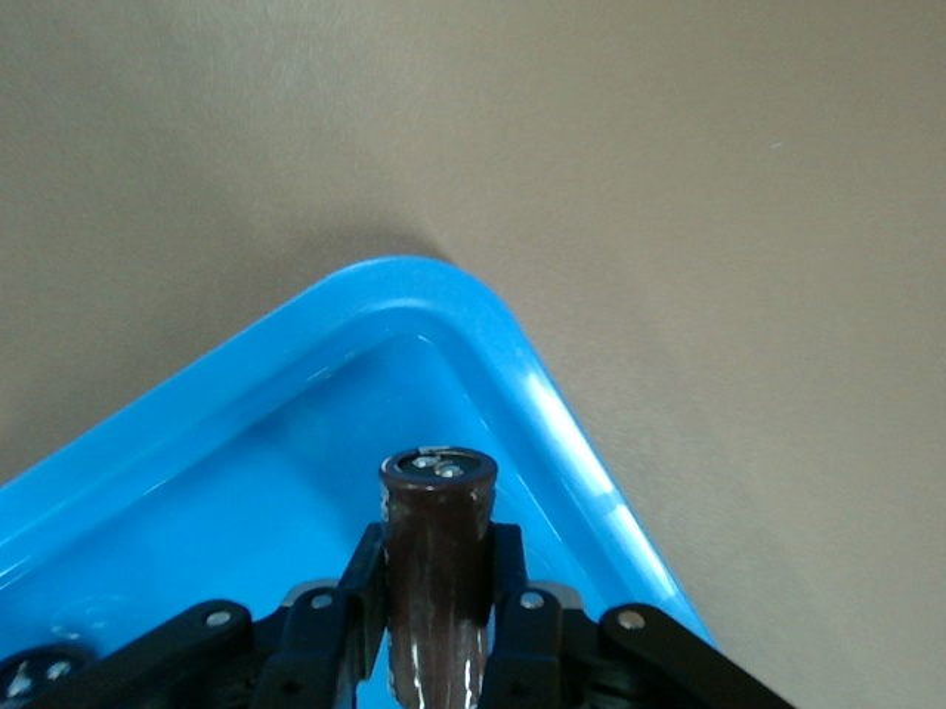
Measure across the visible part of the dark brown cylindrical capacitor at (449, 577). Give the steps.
True size ≈ 2.5 cm
Endpoints: (386, 577), (491, 577)
Apparent size = 491 − 386 = 105 px
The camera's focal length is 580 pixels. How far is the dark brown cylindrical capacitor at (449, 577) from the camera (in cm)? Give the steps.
Distance = focal length × true size / apparent size = 580 × 2.5 / 105 = 13.8 cm
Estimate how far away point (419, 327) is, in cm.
17.5
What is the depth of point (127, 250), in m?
0.172
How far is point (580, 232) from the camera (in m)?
0.185
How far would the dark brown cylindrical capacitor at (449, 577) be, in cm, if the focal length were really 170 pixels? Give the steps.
Distance = focal length × true size / apparent size = 170 × 2.5 / 105 = 4.0 cm
